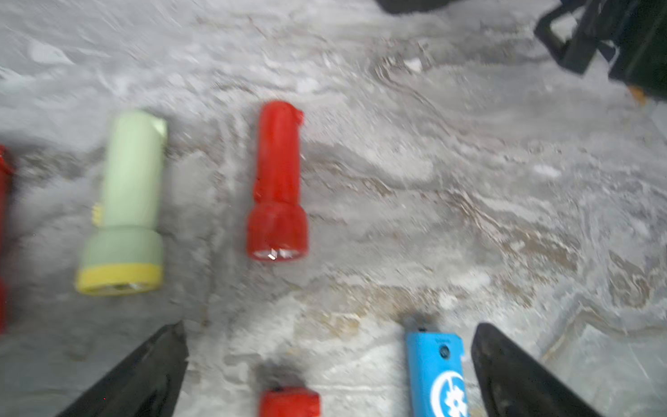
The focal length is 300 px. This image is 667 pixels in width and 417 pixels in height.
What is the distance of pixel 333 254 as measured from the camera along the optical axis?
0.252 meters

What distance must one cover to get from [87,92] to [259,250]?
0.663ft

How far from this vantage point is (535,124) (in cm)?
33.6

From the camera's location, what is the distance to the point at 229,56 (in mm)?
280

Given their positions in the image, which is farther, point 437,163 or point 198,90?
point 437,163

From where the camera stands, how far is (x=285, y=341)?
22.9 cm

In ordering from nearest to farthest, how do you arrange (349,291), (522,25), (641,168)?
(349,291) < (641,168) < (522,25)

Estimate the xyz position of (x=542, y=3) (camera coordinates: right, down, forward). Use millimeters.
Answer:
(295, -271, 399)

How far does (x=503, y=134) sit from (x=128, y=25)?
1.286 ft

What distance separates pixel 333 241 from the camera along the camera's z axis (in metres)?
0.254

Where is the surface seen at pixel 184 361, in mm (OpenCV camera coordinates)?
(-56, 53, 120)

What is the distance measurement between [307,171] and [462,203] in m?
0.150

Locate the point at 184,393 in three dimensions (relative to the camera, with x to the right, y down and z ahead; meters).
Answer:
(-0.097, 0.110, 0.208)

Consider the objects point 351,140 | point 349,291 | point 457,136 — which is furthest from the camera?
point 457,136

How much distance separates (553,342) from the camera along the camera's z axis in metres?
0.272

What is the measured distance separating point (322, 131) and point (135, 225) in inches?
6.47

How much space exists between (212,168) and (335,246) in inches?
4.69

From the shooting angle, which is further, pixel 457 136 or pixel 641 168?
pixel 641 168

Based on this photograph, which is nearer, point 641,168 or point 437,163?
point 437,163

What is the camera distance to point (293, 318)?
0.234 metres

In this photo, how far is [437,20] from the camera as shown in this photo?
1.151 ft

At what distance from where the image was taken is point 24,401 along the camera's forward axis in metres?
0.191

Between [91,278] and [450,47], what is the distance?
38.9cm
